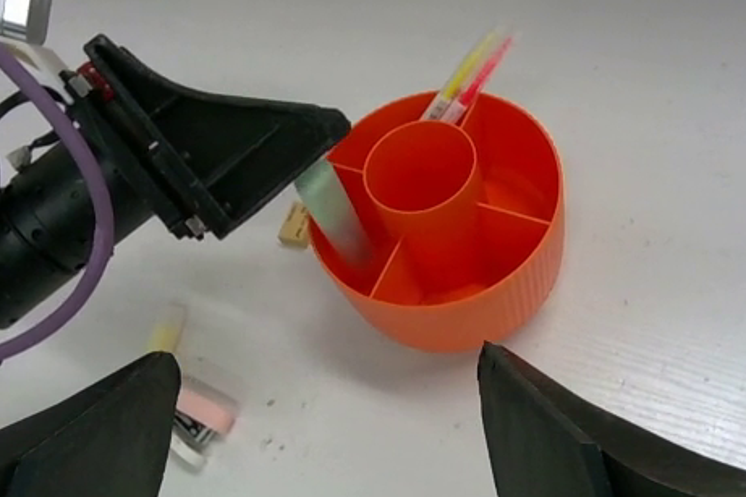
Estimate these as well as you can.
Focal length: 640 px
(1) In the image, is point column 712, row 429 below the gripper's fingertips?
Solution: Yes.
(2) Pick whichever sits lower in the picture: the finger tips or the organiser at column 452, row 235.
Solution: The finger tips.
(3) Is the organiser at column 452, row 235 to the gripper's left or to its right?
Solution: Right.
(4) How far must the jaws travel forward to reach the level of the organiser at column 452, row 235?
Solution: Roughly 16.5 cm.
